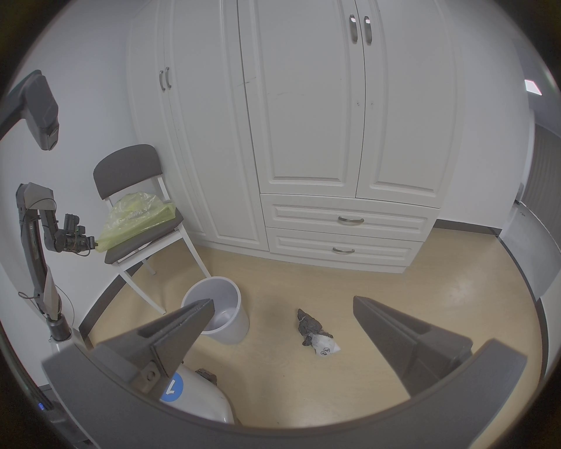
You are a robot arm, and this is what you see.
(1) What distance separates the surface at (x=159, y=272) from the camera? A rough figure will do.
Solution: around 87 centimetres
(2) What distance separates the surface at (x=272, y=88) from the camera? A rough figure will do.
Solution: around 40 centimetres
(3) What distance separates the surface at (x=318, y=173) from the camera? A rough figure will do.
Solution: around 54 centimetres
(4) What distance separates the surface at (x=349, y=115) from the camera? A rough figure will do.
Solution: around 39 centimetres
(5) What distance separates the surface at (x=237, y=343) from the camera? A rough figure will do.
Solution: around 53 centimetres
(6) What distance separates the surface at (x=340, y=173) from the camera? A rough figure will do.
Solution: around 52 centimetres
